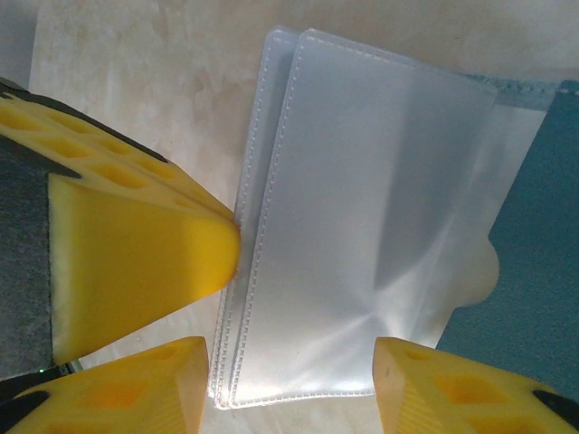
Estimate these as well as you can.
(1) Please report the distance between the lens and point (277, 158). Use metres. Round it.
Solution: Roughly 0.08 m.
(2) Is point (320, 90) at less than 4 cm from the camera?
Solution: No.
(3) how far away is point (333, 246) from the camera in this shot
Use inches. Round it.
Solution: Estimated at 4 in.
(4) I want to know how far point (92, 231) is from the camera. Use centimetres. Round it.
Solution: It's 6 cm away.
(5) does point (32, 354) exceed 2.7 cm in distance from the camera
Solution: Yes.
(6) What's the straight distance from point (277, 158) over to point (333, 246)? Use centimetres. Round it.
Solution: The distance is about 3 cm.
